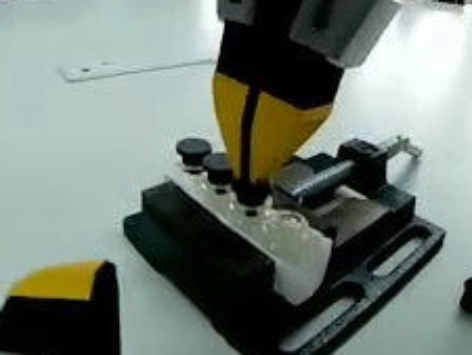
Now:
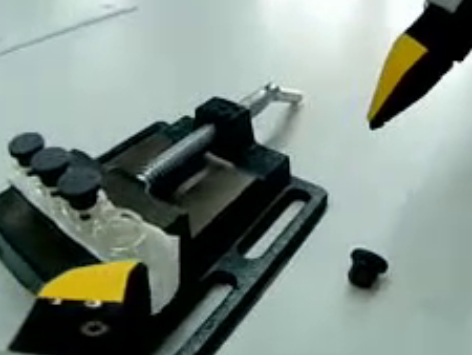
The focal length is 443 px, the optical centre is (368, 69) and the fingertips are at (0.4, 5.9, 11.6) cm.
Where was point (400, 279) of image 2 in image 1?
out of view
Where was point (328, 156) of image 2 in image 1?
[443, 204]
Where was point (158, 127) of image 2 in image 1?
[296, 159]
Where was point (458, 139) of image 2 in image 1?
out of view
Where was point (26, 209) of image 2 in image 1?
[183, 201]
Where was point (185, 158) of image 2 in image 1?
[329, 184]
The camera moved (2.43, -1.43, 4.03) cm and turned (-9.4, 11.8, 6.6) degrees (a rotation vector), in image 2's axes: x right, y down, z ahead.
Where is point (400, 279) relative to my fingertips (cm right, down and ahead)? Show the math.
In image 1: out of view, so can't triangulate
Depth: about 19.5 cm
Right of the camera: about 1.6 cm
Down from the camera: about 10.1 cm
From the fingertips = (right, down, depth) - fingertips = (1.6, 10.1, 19.5) - (0.4, 5.9, 11.6) = (1.2, 4.2, 7.9) cm
If I closed now, would that point be between the fingertips? no
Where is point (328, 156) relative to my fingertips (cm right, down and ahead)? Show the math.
In image 1: (443, 204)
Lens distortion: too large to triangulate
Depth: about 28.6 cm
Right of the camera = (x - centre x) * depth / focal length = (328 - 368) * 28.6 / 443 = -2.6 cm
Down from the camera = (y - centre y) * depth / focal length = (156 - 69) * 28.6 / 443 = 5.6 cm
From the fingertips = (right, down, depth) - fingertips = (-2.6, 5.6, 28.6) - (0.4, 5.9, 11.6) = (-3.0, -0.3, 17.0) cm
If I closed now, would that point be between the fingertips? no
